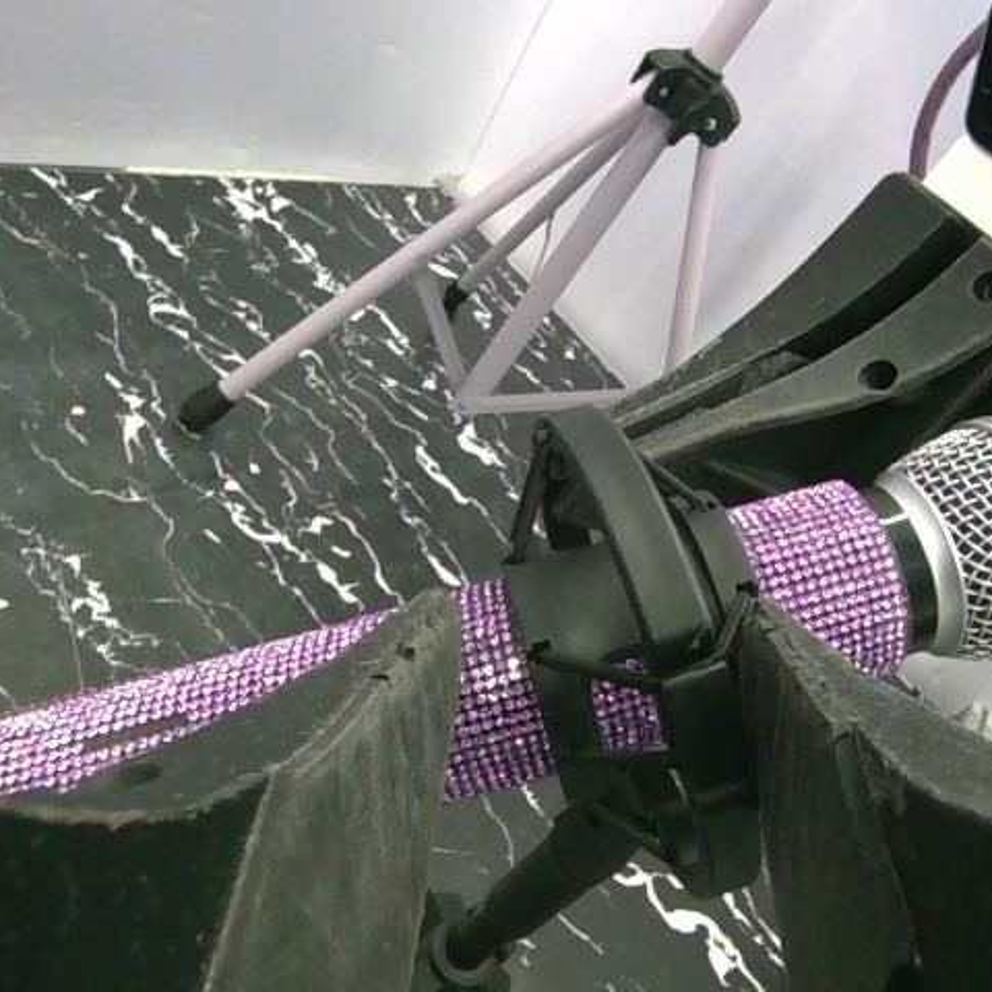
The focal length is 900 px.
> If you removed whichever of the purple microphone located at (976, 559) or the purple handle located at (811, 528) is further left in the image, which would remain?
the purple microphone
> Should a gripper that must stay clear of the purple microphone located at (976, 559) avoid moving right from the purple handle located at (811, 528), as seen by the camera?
yes
